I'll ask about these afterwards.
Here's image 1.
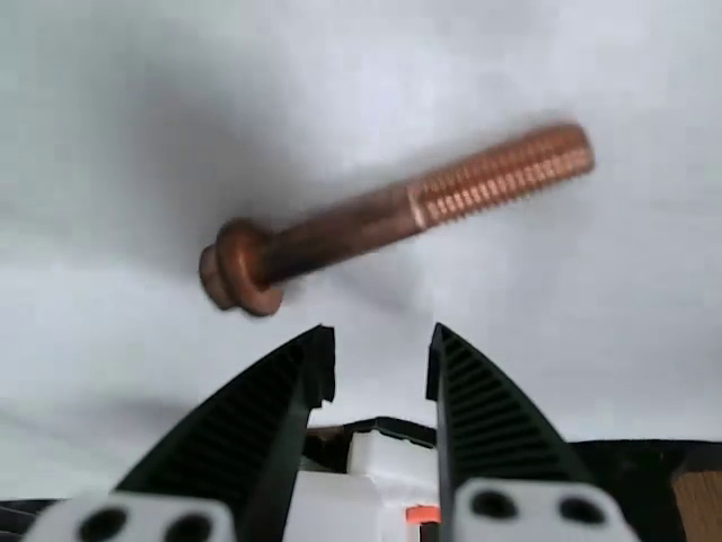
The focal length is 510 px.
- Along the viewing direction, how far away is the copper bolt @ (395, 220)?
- about 11.6 cm
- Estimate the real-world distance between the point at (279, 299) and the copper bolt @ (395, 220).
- about 4.3 cm
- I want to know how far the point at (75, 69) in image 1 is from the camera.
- about 9.7 cm
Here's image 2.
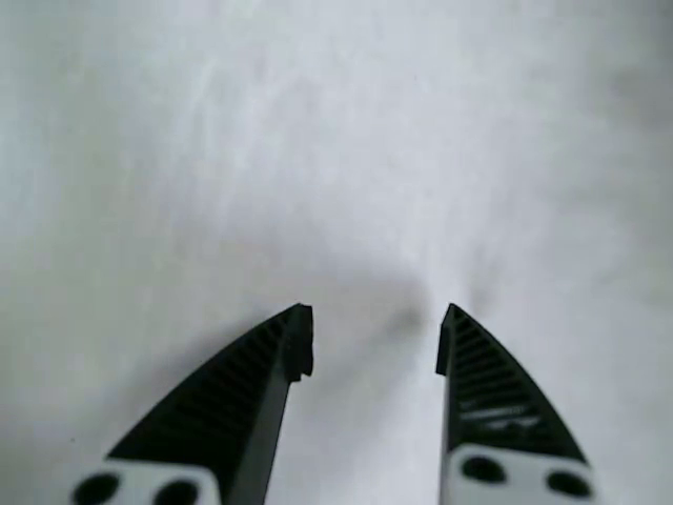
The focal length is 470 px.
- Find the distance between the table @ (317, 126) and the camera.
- about 13.5 cm
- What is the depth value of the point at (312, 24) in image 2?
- about 13.6 cm
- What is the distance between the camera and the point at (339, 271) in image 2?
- about 13.3 cm
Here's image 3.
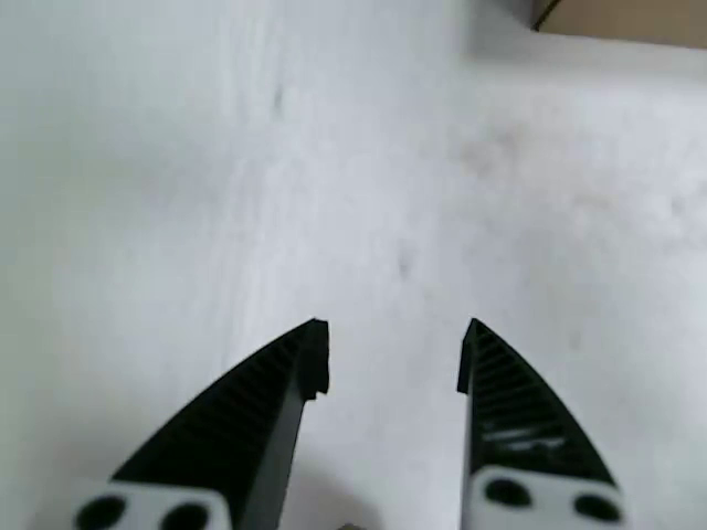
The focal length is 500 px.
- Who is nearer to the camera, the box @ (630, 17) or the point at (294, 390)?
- the point at (294, 390)
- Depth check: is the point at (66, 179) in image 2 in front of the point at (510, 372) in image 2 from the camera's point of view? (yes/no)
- no
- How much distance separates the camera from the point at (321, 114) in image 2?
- about 13.5 cm
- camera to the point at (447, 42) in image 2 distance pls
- about 13.4 cm
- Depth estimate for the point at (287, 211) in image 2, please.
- about 13.4 cm
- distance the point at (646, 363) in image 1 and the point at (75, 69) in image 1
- about 17.2 cm
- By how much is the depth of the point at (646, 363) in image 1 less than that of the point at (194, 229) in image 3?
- 9.7 cm
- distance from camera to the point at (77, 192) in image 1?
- about 12.1 cm
